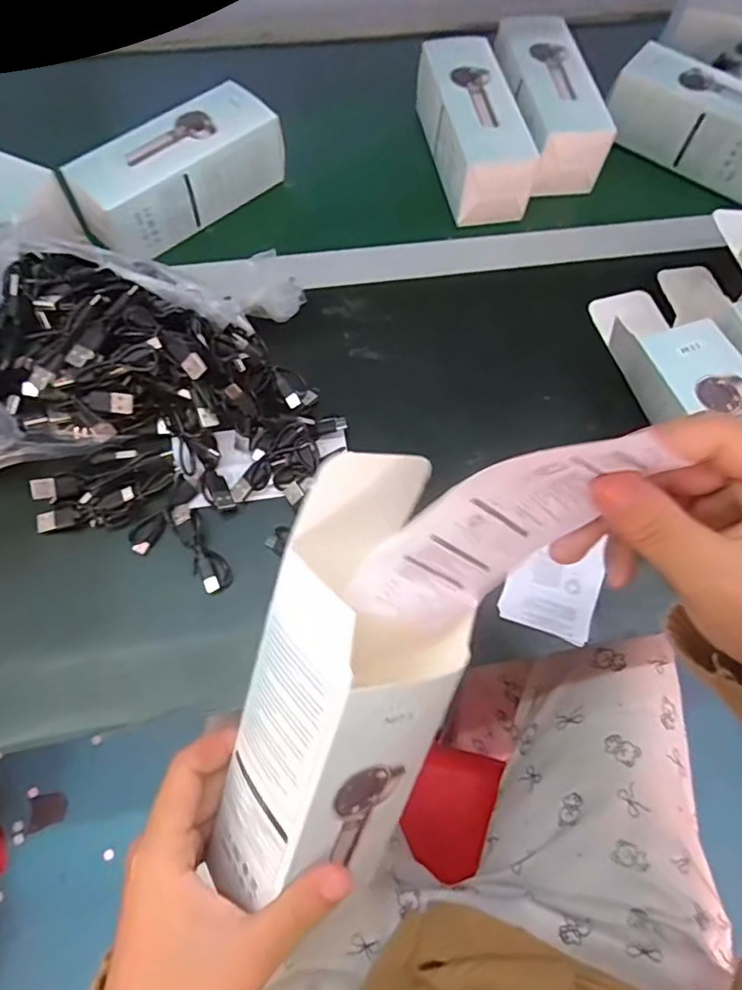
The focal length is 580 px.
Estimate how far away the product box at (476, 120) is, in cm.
50.5
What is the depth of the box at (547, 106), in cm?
51.2
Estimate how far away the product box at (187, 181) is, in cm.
46.6
